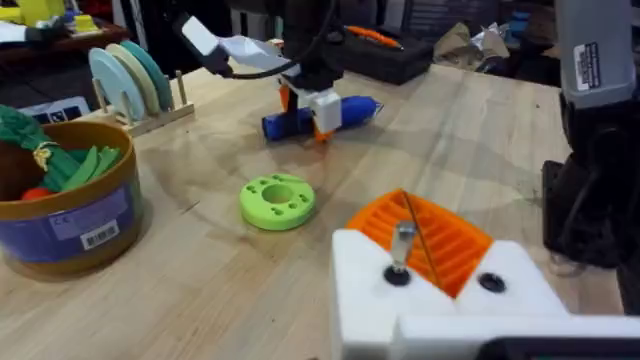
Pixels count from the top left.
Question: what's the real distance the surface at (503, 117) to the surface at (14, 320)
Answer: 29.2 inches

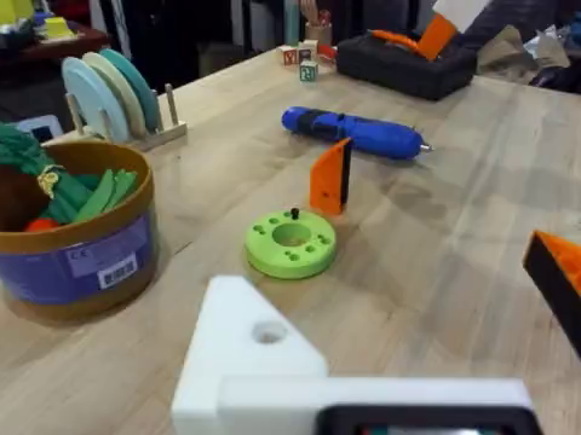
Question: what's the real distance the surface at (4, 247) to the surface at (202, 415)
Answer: 9.8 inches

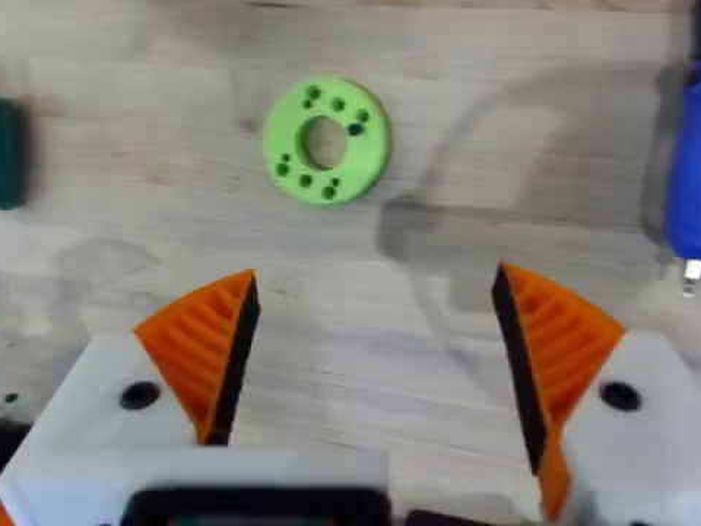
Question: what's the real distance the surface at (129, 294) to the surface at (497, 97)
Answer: 13.2 inches

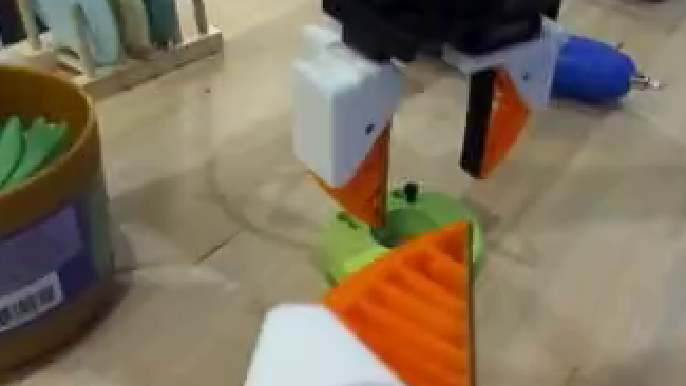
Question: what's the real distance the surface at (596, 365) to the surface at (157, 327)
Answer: 8.6 inches

